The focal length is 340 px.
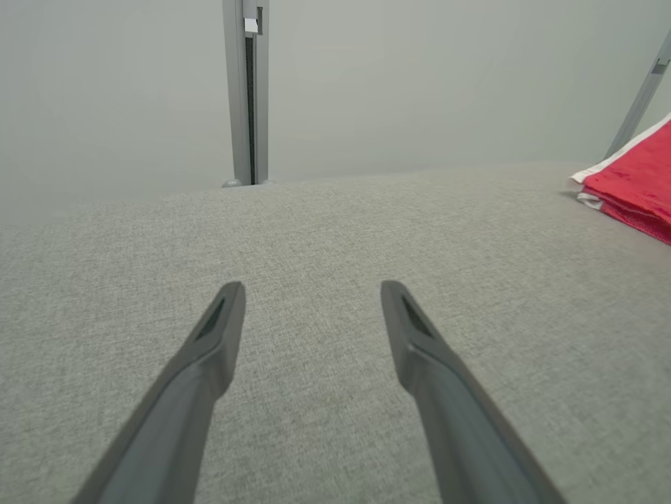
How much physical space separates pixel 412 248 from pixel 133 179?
1.729 ft

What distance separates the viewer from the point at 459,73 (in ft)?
2.260

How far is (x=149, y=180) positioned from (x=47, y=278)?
452mm

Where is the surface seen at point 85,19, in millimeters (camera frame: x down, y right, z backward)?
(-305, -326, -435)

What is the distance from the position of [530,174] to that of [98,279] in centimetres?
44.6

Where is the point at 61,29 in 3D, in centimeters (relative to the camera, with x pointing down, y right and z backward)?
(-29.0, -35.6, -42.9)

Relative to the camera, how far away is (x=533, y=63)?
0.745m

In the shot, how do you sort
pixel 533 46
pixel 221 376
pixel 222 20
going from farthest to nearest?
pixel 533 46 → pixel 222 20 → pixel 221 376

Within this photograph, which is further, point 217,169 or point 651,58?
point 651,58

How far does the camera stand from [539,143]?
0.883 m

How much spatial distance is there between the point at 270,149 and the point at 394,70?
0.264 meters

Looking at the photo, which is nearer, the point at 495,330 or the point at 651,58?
the point at 495,330

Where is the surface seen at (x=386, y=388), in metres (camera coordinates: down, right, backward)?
(0.056, 0.021, -0.139)

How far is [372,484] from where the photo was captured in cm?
10.9

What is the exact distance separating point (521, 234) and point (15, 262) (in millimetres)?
336

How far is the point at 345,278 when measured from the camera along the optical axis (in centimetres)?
19.7

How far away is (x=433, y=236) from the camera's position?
0.248 meters

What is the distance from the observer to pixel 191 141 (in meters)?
0.574

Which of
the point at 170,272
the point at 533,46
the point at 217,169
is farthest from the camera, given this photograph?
the point at 533,46

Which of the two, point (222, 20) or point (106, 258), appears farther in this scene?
point (222, 20)

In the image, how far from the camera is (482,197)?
0.330m

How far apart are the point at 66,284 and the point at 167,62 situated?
0.452 m

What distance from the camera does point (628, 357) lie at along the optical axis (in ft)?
0.547
